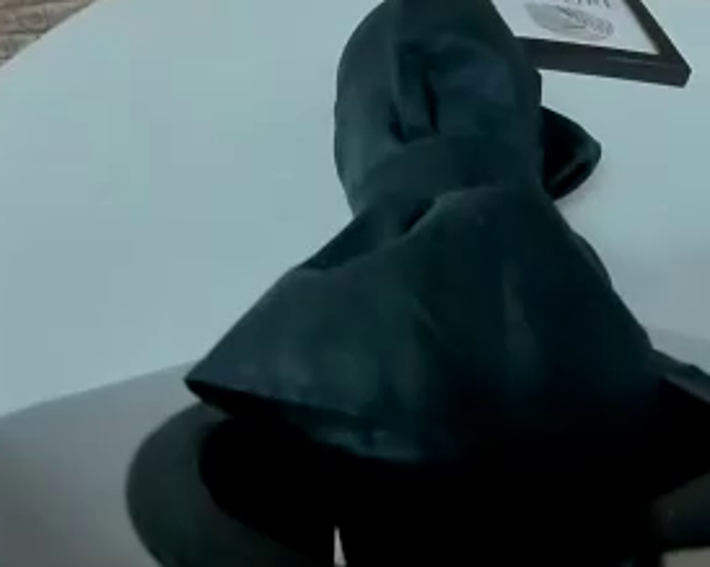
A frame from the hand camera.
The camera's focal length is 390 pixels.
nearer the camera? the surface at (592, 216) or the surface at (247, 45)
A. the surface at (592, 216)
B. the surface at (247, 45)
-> A.
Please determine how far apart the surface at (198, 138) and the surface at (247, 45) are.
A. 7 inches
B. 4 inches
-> B.
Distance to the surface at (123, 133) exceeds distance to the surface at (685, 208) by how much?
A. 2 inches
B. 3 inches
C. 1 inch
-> B.
